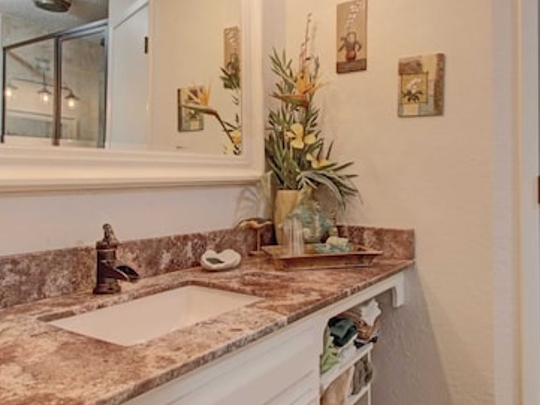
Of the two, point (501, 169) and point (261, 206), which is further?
point (261, 206)

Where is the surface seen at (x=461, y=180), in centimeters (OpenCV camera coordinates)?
(72, -8, 161)

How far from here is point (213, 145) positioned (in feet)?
5.41

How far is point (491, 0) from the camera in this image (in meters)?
1.53

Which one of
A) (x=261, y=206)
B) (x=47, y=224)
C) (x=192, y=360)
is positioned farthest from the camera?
(x=261, y=206)

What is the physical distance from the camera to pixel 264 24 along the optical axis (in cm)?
187

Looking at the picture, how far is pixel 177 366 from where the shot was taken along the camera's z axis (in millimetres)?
752

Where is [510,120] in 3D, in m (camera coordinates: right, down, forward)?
(0.87, -0.30, 1.54)

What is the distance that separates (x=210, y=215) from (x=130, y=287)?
0.46 meters

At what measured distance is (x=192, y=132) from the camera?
157 centimetres

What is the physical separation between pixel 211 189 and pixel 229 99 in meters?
0.36

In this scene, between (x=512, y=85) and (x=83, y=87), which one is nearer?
(x=83, y=87)

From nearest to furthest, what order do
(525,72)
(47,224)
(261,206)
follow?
(47,224), (525,72), (261,206)

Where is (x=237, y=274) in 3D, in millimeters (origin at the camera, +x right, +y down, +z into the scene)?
(-105, 234, 1461)

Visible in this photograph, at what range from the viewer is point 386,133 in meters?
1.77

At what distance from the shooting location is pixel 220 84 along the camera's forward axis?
1682 millimetres

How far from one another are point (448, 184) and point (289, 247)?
25.5 inches

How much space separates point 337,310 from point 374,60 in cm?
106

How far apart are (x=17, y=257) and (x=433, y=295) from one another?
139cm

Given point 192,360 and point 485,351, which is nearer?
point 192,360

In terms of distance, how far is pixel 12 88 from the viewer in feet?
3.55

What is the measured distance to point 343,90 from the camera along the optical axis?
1865 millimetres

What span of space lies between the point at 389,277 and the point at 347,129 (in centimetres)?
66
